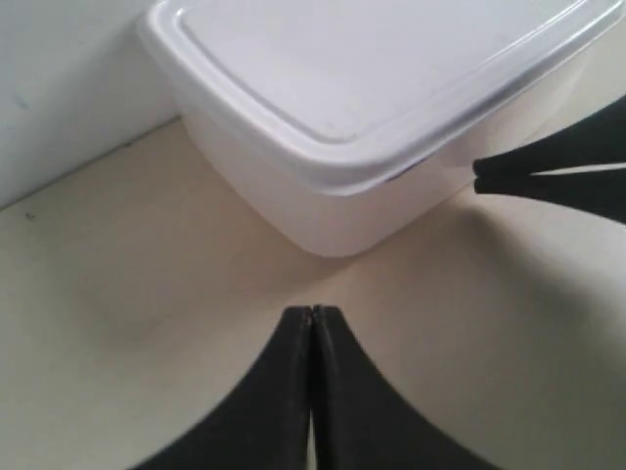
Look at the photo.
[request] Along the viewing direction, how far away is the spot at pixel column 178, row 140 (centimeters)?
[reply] 24.5
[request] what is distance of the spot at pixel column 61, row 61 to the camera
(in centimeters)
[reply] 19.3
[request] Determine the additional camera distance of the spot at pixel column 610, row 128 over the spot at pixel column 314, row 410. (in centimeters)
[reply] 5.1
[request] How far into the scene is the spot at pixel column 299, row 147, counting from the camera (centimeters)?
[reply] 15.5
